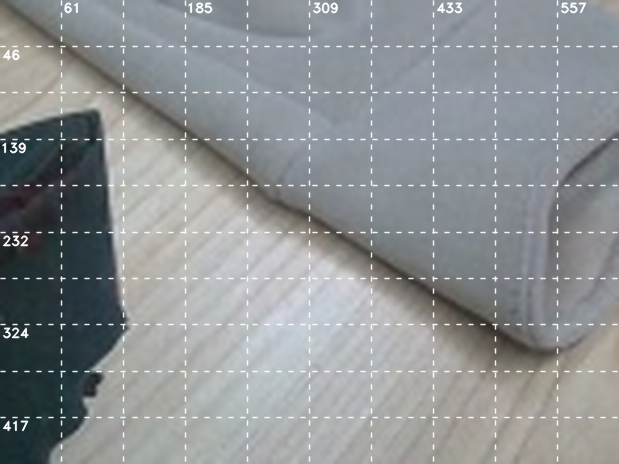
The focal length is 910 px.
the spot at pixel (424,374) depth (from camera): 15.2 centimetres.
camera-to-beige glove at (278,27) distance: 20.5 centimetres.
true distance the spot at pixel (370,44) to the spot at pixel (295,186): 4.1 centimetres.
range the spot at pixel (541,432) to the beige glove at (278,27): 10.8 centimetres.
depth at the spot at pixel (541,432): 14.5 centimetres.
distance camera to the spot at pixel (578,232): 16.8 centimetres.
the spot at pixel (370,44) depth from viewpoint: 19.5 centimetres.
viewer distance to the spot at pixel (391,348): 15.5 centimetres.
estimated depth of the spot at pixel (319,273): 16.6 centimetres.
